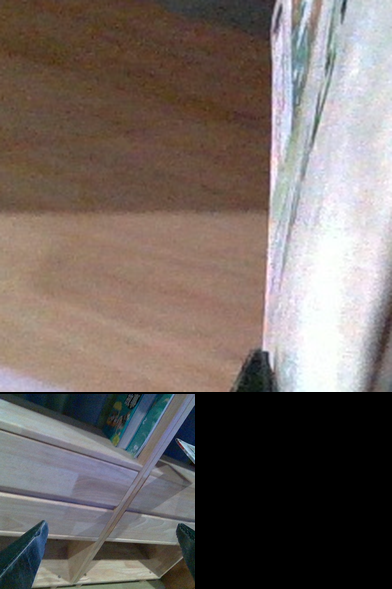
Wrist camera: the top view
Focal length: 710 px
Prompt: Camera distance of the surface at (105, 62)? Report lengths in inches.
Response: 16.2 inches.

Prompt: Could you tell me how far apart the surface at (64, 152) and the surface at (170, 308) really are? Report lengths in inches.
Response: 4.1 inches.

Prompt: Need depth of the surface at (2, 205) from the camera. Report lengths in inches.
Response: 12.1 inches.

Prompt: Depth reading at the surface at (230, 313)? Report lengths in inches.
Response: 11.2 inches.

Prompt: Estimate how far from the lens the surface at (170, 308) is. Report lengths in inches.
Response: 11.1 inches.

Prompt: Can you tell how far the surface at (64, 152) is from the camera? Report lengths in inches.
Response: 13.5 inches.

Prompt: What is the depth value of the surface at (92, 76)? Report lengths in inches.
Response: 15.7 inches.

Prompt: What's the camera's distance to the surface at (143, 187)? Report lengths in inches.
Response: 13.2 inches.

